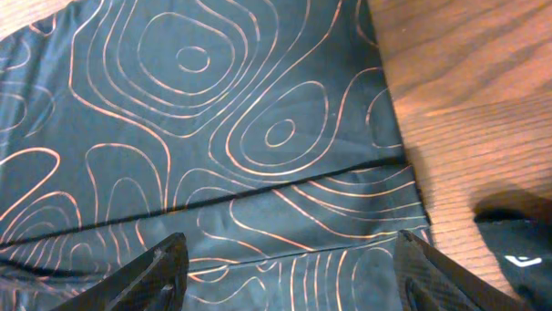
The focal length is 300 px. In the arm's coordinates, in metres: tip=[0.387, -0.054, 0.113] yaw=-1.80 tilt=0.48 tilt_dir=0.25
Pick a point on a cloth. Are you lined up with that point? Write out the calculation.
Cloth: at (199, 122)
Going straight down, the gripper lands at: (328, 195)
Gap right in the picture: about -0.104 m
Gap up in the picture: about 0.054 m
Picture right, in the arm's axes = (cos(yaw), sin(yaw)) = (cos(-1.80), sin(-1.80)) = (-0.227, -0.974)
Picture up, in the arm's axes = (-sin(yaw), cos(yaw)) = (0.974, -0.227)
Move = gap right * picture right + gap up * picture up = -0.104 * (-0.227, -0.974) + 0.054 * (0.974, -0.227) = (0.076, 0.089) m
Target = tip + move = (0.387, -0.054) + (0.076, 0.089) = (0.463, 0.035) m
Length of the move = sqrt(0.076^2 + 0.089^2) = 0.117 m
Lined up (within 0.02 m)? 0.117 >= 0.02, so no
